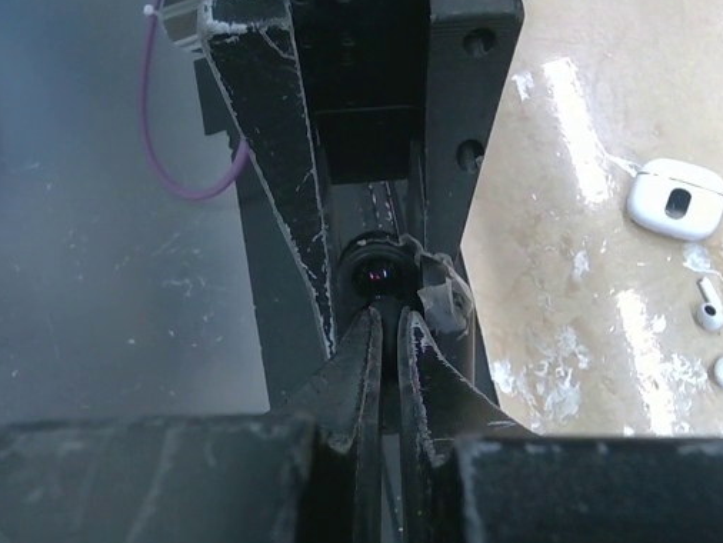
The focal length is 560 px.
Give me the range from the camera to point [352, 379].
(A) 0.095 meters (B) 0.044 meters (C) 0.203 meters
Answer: A
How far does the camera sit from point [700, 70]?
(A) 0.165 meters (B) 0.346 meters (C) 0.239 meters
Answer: B
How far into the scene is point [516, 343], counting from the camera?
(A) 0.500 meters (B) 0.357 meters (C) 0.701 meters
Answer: B
